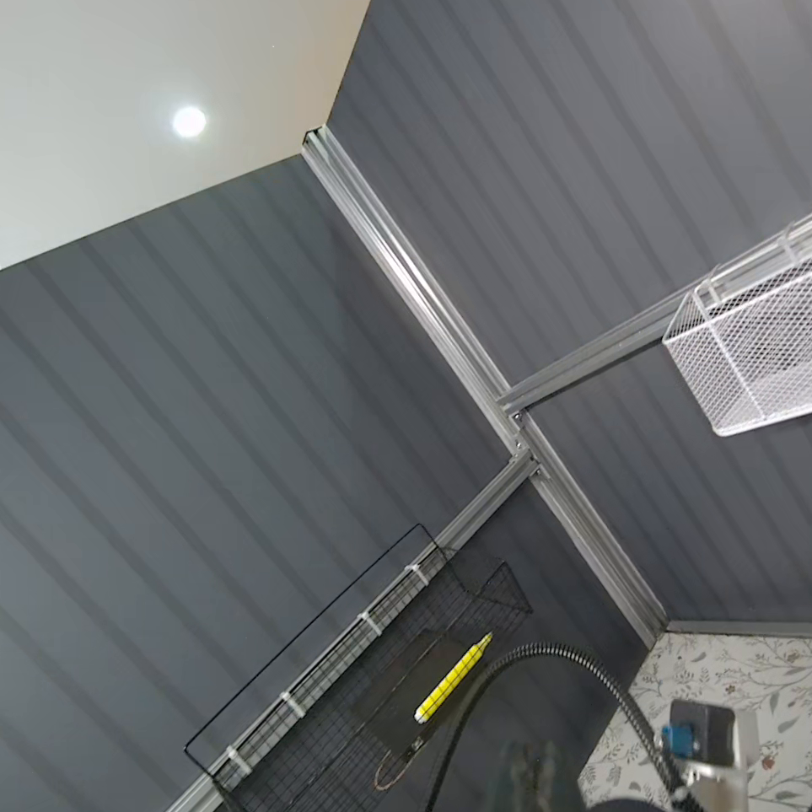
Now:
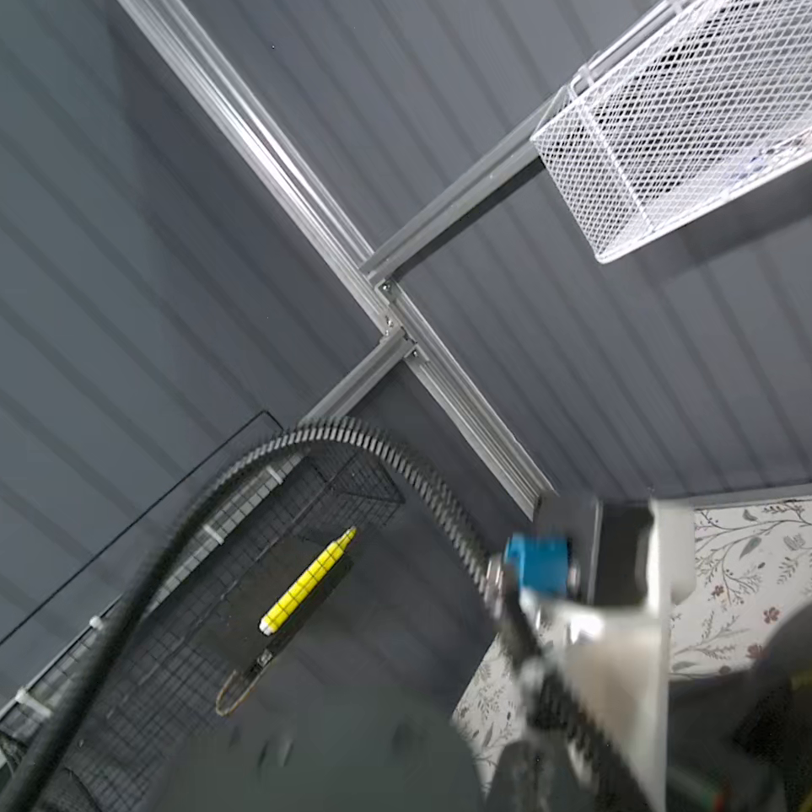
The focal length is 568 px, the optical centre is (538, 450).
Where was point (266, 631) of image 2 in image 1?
[420, 720]
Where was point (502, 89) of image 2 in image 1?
[630, 276]
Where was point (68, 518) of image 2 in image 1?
[273, 608]
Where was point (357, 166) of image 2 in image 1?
[505, 324]
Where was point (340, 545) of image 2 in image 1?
[479, 648]
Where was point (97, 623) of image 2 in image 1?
[287, 698]
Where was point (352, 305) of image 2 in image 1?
[489, 431]
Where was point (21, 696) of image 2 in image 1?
[232, 754]
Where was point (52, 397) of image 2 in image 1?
[270, 510]
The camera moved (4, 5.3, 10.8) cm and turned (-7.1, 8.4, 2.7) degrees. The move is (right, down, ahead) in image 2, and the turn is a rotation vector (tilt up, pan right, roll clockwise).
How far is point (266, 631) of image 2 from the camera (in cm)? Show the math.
Match in image 1: (420, 720)
Lens distortion: small, but non-square pixels can throw off triangulation
Depth by eye ≈ 52.9 cm
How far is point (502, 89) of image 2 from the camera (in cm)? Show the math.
Match in image 1: (630, 276)
Lens distortion: small, but non-square pixels can throw off triangulation
Depth by eye ≈ 54.7 cm
